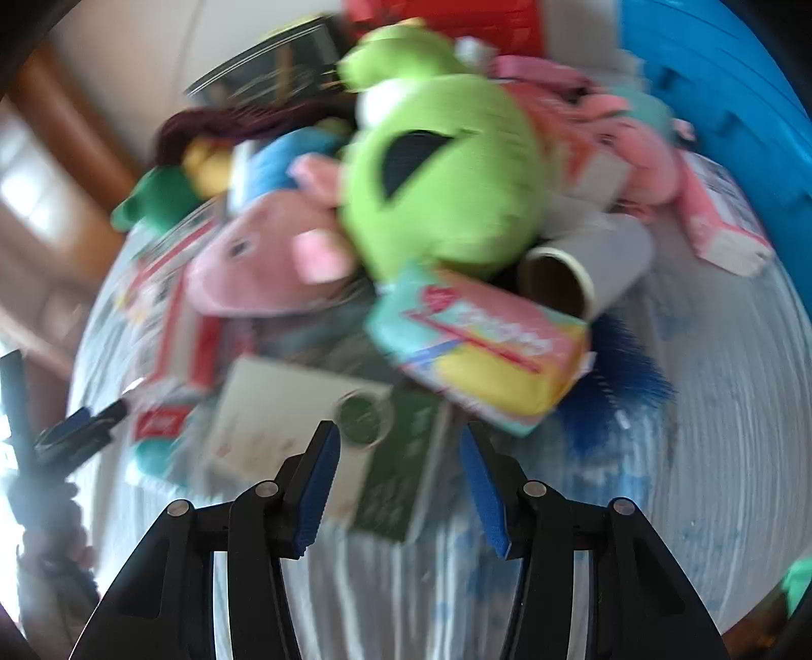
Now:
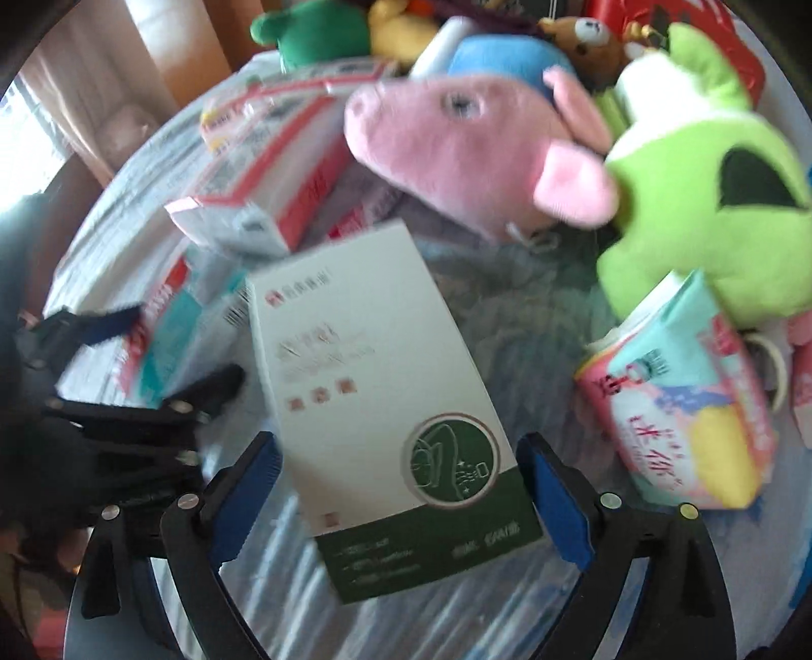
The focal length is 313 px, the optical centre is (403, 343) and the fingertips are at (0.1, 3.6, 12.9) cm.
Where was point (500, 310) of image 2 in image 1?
[341, 356]
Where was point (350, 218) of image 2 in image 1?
[237, 344]
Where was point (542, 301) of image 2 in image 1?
[366, 333]
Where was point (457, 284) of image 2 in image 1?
[310, 352]
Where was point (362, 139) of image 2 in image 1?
[207, 298]
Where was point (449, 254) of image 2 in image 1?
[301, 335]
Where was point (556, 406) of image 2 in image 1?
[402, 387]
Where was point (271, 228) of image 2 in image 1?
[190, 383]
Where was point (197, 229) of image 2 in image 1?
[149, 396]
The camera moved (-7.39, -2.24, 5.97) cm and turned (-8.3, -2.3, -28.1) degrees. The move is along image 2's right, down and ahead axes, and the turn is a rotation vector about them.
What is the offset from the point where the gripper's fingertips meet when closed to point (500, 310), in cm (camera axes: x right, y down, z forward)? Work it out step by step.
Match in image 1: (341, 356)
Lens distortion: small
With the camera's turn undone = (341, 356) rotated by (8.3, 2.3, 28.1) degrees = (365, 284)
Disparity in x = 365 - 500 = -135 px
Pixels from centre = 365 - 403 = -38 px
Depth = (focal length × move right - pixels from centre × move ahead) / disparity = (313 × (-7.39) - (-38) × 5.97) / (-135) = (-2313.07 - (-226.86)) / (-135) = -2086.21 / (-135) = 15.5 cm
Right of the camera ≈ 5.0 cm
Down from the camera ≈ -1.7 cm
Offset = (right, down, depth) - fingertips = (5.0, -1.7, 15.5) - (0.1, 3.6, 12.9) = (4.9, -5.3, 2.6) cm
If I closed now, would that point be between the fingertips? no
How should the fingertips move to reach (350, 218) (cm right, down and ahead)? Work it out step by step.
Match in image 1: (237, 344)
Lens distortion: too large to triangulate
Depth ≈ 17.4 cm
Right of the camera ≈ -3.1 cm
Down from the camera ≈ -7.5 cm
Offset = (right, down, depth) - fingertips = (-3.1, -7.5, 17.4) - (0.1, 3.6, 12.9) = (-3.2, -11.1, 4.5) cm
If I closed now, would that point be between the fingertips? no
